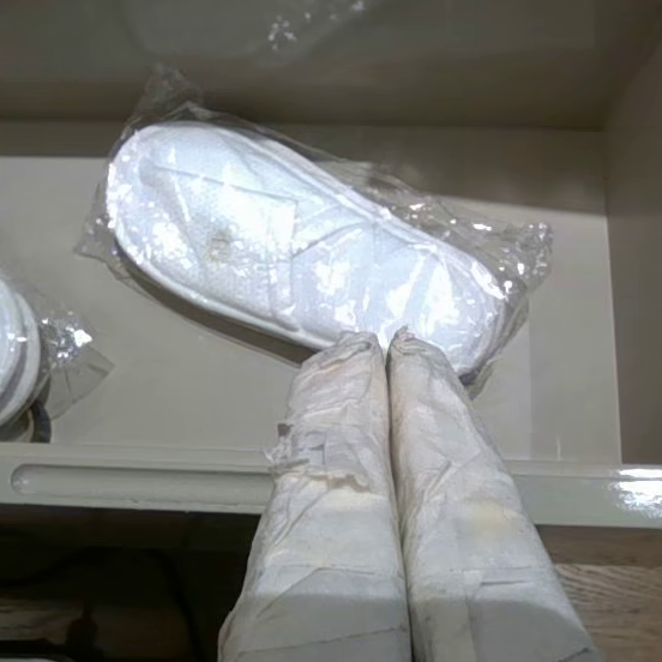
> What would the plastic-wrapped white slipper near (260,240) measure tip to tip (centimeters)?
~27.9 centimeters.
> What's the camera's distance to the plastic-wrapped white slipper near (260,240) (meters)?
~0.485 meters.
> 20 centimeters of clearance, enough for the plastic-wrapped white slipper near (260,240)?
Yep.
